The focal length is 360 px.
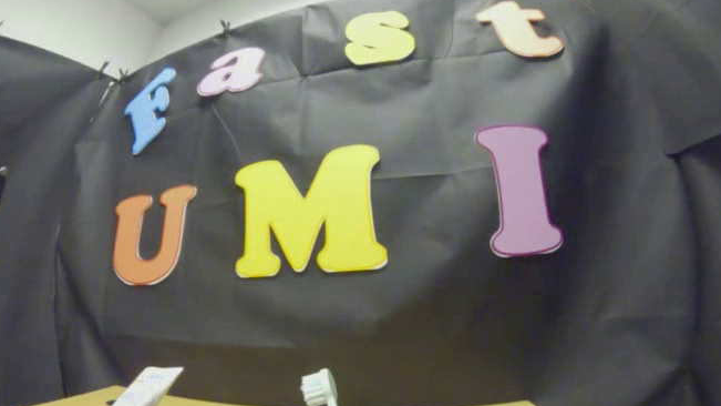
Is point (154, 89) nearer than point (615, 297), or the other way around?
point (615, 297)

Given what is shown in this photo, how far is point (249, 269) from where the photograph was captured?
796 millimetres

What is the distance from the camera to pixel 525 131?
65.9 centimetres

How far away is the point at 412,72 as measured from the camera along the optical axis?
2.812ft

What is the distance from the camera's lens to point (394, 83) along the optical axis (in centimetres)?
86.0

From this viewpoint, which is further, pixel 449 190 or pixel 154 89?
pixel 154 89

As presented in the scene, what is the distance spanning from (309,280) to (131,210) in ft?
2.211

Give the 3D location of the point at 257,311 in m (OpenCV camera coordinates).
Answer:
(-0.240, 0.276, 0.755)

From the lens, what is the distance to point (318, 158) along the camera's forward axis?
835 mm

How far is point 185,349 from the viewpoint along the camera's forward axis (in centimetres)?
76.1

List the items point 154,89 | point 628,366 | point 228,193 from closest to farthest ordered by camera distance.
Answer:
point 628,366
point 228,193
point 154,89

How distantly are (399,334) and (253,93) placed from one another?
838 millimetres

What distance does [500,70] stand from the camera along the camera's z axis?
2.542 ft

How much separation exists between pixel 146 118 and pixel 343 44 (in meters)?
0.736

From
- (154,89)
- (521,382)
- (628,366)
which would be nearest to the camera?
(628,366)

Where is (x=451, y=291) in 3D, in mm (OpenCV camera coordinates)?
(182, 193, 664)

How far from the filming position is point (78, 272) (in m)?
0.894

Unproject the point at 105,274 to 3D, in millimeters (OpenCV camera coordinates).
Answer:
(-817, 209, 897)

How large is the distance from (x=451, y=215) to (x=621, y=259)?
0.379 meters

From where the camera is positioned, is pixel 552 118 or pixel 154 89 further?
pixel 154 89

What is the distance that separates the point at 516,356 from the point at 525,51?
2.698 feet

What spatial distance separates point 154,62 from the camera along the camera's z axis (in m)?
1.197

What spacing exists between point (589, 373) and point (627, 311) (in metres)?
0.168
